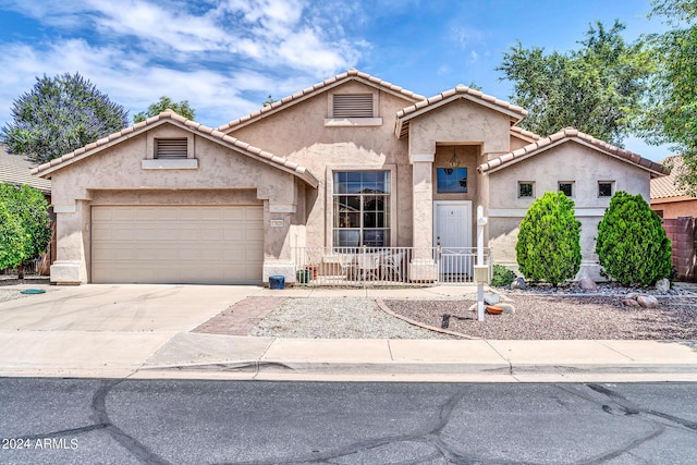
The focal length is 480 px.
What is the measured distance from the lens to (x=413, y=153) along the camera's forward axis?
14.3m

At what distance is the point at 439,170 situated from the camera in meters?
15.7

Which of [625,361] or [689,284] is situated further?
[689,284]

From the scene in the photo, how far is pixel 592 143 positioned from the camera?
13.9m

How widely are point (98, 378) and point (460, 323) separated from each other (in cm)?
591

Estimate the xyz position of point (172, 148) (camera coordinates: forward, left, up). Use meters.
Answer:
(13.82, 5.12, 2.44)

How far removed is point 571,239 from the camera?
12758mm

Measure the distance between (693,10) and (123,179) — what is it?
671 inches

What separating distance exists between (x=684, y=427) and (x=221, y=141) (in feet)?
39.3

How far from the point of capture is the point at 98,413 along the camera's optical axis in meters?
4.96

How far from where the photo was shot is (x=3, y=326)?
8562 mm

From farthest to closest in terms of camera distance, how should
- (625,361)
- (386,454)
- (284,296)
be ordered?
(284,296) > (625,361) > (386,454)

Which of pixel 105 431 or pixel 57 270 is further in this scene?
pixel 57 270

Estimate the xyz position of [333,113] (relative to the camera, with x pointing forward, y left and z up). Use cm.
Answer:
(1584, 49, 396)

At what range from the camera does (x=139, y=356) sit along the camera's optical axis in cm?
689

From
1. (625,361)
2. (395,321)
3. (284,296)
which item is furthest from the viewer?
(284,296)

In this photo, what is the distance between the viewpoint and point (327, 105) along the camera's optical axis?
15.8 m

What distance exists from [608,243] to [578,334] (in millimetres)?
6061

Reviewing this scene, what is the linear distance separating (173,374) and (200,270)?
27.0 ft

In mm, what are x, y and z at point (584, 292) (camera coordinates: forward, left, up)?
(12656, -6282, -1596)

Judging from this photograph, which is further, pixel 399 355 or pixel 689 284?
pixel 689 284

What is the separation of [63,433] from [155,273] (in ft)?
34.0

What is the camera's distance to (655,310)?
33.2ft
